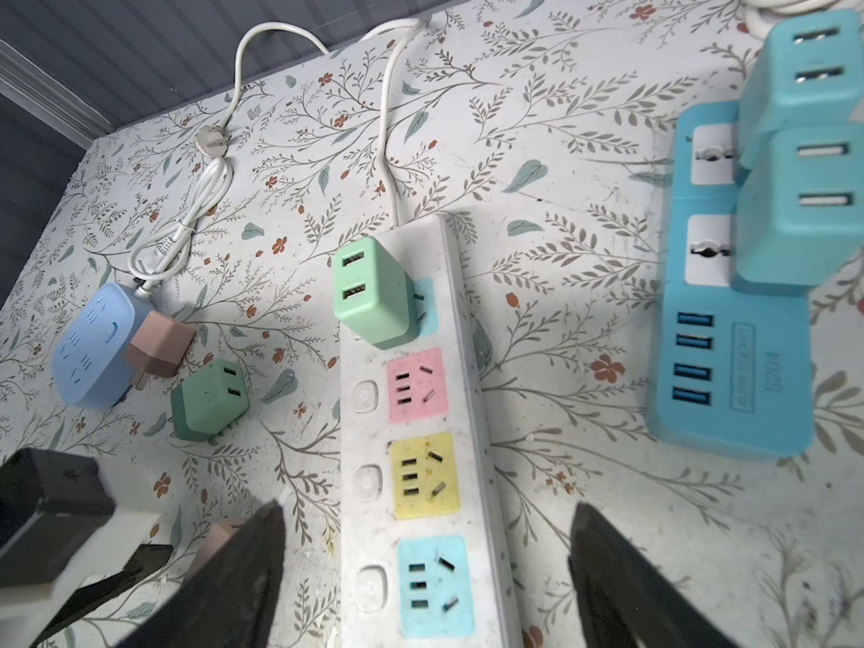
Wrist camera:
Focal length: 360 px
Measuring the green plug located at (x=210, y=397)'s sideways offset from the gripper along the camera's right-to-left axis, is it positive or negative?
a. negative b. positive
-> b. positive
From the camera's view, to catch the teal socket block located at (x=808, y=79) before it topples sideways into the white power strip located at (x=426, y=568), put the support on its right or left side?
a. right b. left
-> b. left
Suppose a light puff of air blows the white power strip slightly toward the camera's left. Do the white power strip and the teal socket block located at (x=808, y=79) end up further apart or closer together?
a. closer together b. further apart
-> b. further apart
